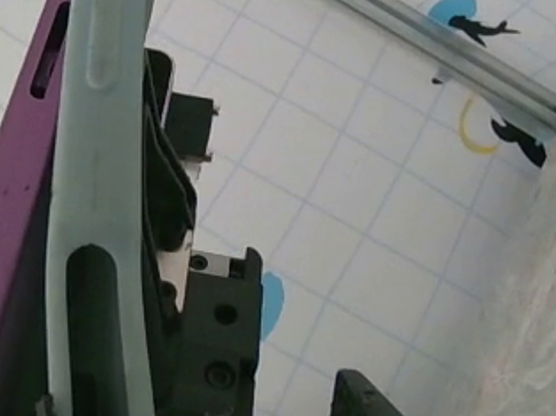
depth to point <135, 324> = 9 cm
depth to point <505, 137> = 86 cm
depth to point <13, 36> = 73 cm
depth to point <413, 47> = 83 cm
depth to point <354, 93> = 82 cm
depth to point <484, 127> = 85 cm
